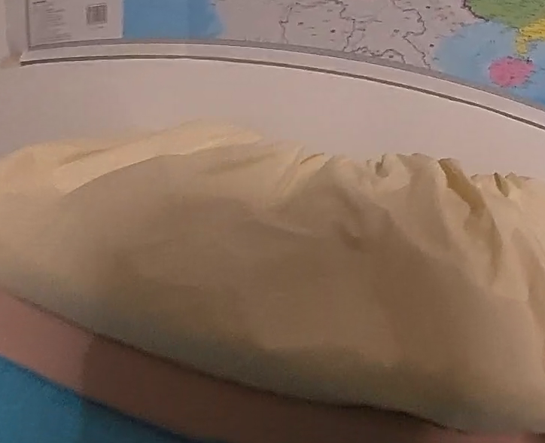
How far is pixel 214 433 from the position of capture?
192 mm

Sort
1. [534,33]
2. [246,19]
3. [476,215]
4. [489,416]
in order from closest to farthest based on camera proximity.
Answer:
[489,416]
[476,215]
[534,33]
[246,19]

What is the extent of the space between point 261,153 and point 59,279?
0.173 meters

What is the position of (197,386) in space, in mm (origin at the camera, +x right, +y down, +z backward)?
(-34, 74, -198)

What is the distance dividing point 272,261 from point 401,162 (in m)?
0.169

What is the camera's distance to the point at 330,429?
186mm

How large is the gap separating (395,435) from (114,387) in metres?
0.136

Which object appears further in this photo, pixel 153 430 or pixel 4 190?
pixel 4 190

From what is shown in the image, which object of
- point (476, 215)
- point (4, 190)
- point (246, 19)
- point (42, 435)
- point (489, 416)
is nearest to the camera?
point (489, 416)

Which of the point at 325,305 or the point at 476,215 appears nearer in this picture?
the point at 325,305

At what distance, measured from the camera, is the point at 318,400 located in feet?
0.583

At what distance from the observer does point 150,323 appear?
7.51 inches

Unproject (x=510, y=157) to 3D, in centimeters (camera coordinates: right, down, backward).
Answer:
(21.1, -6.7, -37.9)

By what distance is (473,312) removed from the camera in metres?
0.183

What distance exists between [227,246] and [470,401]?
123mm

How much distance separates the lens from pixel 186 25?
0.424 meters

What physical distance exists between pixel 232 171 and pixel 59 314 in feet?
0.435

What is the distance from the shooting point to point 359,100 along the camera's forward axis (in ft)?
1.331

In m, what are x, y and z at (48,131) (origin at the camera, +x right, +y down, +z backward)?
(-0.264, -0.120, -0.511)

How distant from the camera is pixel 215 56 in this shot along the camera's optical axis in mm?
430

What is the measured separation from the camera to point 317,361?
17.1cm

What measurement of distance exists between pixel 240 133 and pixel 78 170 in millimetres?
136
